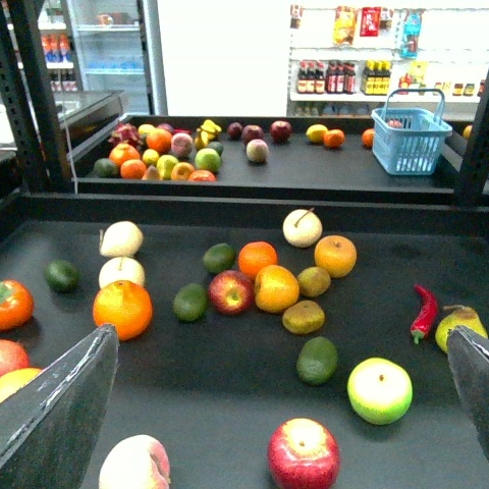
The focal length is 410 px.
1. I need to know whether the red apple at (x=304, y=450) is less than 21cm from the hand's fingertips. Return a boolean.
False
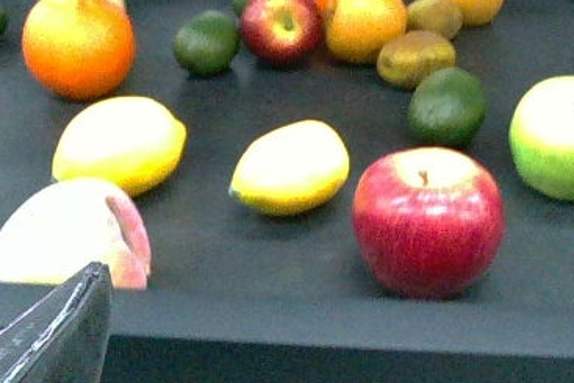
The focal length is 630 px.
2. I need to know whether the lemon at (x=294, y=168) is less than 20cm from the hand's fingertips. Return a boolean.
False
